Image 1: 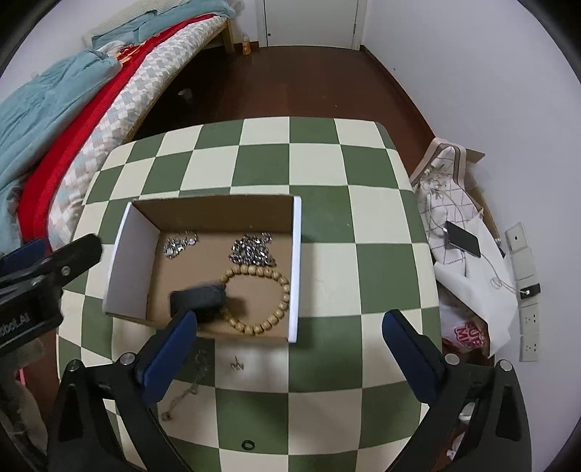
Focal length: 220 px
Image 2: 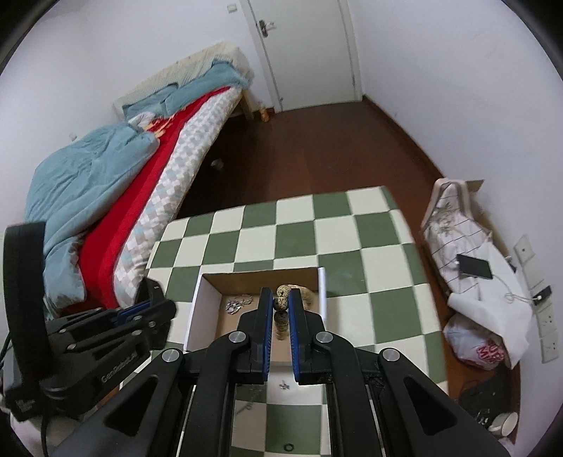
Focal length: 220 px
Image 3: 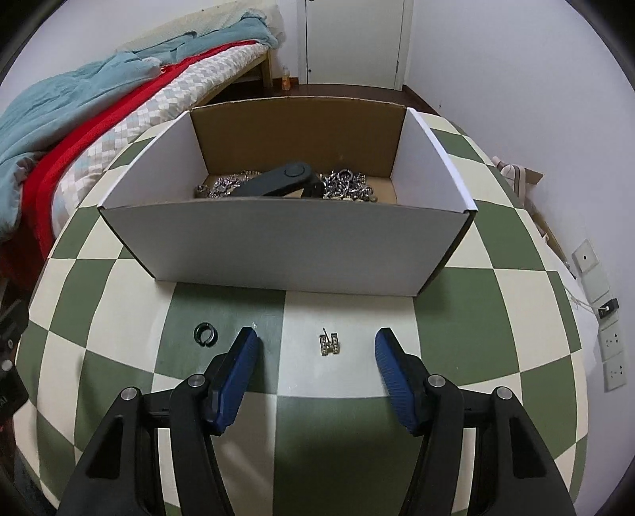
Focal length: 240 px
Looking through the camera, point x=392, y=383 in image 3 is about 8.3 cm away.
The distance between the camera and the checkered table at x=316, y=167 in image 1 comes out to 28.3 cm.
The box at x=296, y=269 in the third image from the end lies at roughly 16.1 cm from the camera.
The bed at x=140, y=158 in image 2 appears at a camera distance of 69.1 cm.
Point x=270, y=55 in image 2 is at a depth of 145.8 cm.
